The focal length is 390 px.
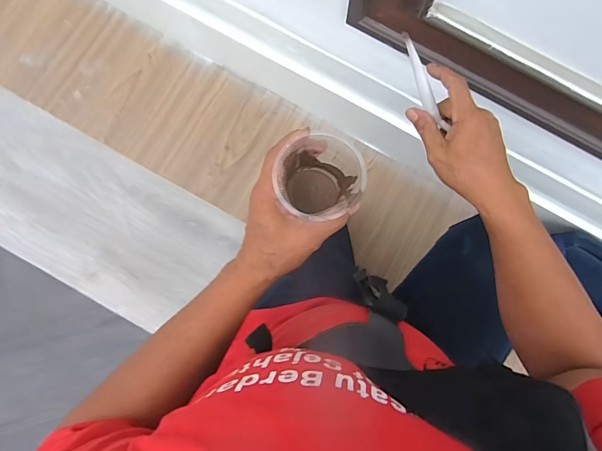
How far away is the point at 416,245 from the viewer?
910mm

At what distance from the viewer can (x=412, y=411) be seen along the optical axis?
27.7 centimetres

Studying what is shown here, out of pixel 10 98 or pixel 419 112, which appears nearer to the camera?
pixel 419 112

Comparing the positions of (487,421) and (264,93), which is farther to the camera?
(264,93)

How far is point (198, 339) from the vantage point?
0.38 meters

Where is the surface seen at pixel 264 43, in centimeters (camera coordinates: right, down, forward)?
(-6.8, -35.4, 73.5)

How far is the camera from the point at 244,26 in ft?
2.43

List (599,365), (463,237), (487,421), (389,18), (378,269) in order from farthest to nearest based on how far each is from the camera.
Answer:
(378,269), (463,237), (389,18), (599,365), (487,421)

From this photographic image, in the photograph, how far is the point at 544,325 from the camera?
394mm

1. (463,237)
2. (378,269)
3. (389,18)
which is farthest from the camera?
(378,269)

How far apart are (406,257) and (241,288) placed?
1.980ft

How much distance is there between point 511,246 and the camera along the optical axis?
39.4 cm

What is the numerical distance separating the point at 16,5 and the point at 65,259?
63.2cm

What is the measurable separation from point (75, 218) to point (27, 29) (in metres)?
0.48

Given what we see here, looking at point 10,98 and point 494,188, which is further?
point 10,98

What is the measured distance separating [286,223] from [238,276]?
0.238ft

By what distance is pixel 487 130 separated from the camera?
1.256ft

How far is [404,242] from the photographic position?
91.6 cm

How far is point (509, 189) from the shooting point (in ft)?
1.27

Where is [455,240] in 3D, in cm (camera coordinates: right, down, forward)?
(26.7, 2.4, 65.1)

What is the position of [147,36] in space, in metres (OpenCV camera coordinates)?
(-0.375, -0.471, 0.961)

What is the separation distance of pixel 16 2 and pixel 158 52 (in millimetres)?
361

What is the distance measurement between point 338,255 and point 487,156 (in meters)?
0.34
